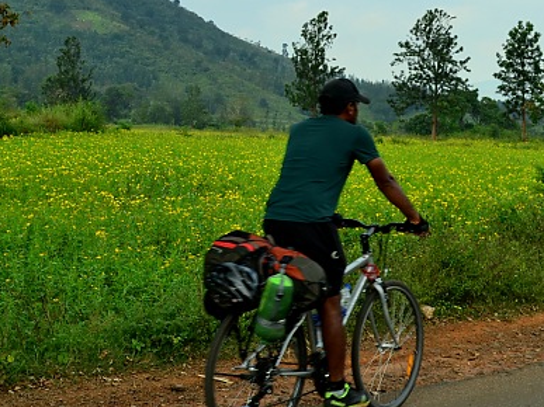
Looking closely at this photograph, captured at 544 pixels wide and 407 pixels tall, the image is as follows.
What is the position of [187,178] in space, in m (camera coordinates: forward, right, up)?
(17.76, -1.73, 0.50)

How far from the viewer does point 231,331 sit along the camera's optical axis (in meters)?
5.30

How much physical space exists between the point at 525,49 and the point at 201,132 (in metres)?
33.7

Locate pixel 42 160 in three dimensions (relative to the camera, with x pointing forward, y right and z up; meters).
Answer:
(19.59, -5.27, 0.98)

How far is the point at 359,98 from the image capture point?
18.3 ft

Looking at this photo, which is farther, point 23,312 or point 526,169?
point 526,169

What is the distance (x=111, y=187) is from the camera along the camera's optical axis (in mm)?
15971

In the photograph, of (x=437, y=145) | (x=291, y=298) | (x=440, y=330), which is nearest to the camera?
(x=291, y=298)

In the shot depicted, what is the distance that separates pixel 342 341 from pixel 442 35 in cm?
7482

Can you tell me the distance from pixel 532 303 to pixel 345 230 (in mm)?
2198

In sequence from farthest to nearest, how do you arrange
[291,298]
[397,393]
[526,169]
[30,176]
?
1. [526,169]
2. [30,176]
3. [397,393]
4. [291,298]

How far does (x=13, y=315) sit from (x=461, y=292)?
4.86 metres

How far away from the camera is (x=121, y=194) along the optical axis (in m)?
15.4

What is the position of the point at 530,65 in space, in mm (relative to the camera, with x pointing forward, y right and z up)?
(72985, 20824, 11294)

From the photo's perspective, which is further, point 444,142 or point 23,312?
point 444,142

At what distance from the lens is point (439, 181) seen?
1966 centimetres

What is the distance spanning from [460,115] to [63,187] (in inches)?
2537

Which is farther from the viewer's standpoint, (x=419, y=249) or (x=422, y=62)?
(x=422, y=62)

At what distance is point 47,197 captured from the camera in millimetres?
13878

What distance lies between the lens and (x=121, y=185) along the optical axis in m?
16.1

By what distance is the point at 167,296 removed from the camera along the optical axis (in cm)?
763

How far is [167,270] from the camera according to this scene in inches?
341

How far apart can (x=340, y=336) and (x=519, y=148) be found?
47.2 metres
